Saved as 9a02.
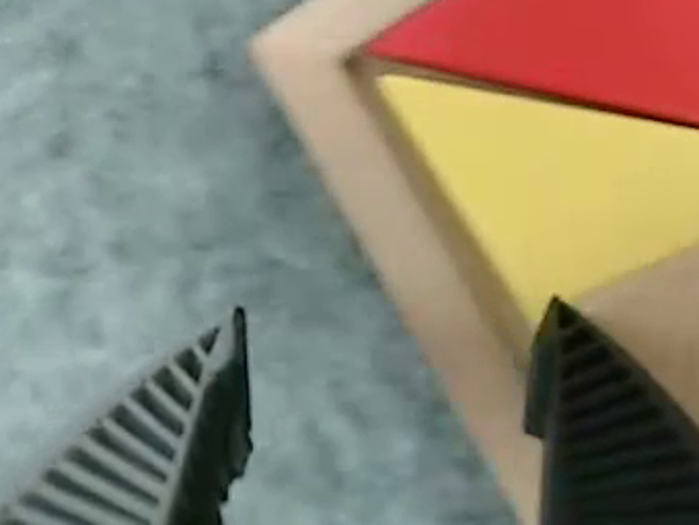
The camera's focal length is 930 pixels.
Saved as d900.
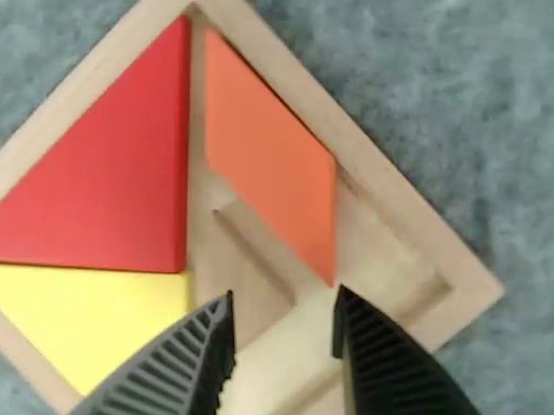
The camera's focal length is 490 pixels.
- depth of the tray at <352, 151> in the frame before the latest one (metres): 0.137
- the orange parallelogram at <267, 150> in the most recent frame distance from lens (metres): 0.137
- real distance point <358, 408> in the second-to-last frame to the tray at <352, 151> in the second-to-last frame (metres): 0.041
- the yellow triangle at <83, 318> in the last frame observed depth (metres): 0.147
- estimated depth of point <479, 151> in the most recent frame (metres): 0.134
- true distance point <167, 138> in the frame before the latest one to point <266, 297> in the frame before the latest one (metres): 0.031
